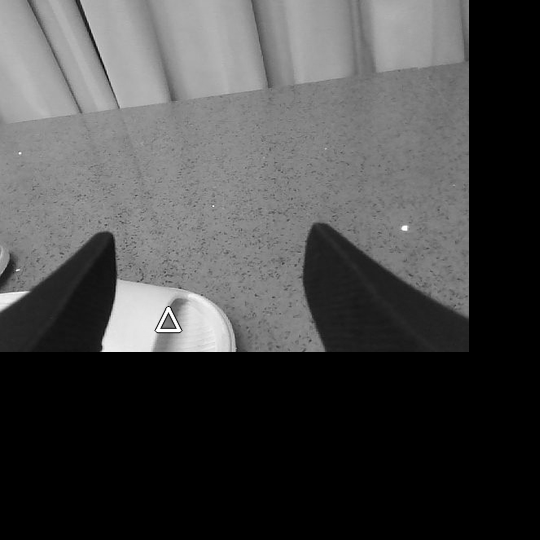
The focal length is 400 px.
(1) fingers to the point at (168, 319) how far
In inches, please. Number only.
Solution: 7.6
